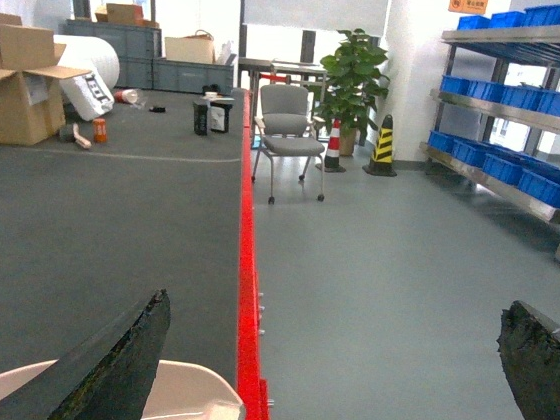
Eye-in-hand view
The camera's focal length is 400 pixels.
| the tray at <193, 404> distance from viewpoint | 0.278 m |
| nearest pick (the spot at pixel <207, 120>, the spot at pixel <221, 343>) | the spot at pixel <221, 343> |
| estimated depth of the spot at pixel <192, 404> | 0.278 m |
| farther from lens, the spot at pixel <160, 159> or the spot at pixel <219, 121> | the spot at pixel <219, 121> |
| the spot at pixel <41, 326> or the spot at pixel <148, 373> in front | the spot at pixel <148, 373> |
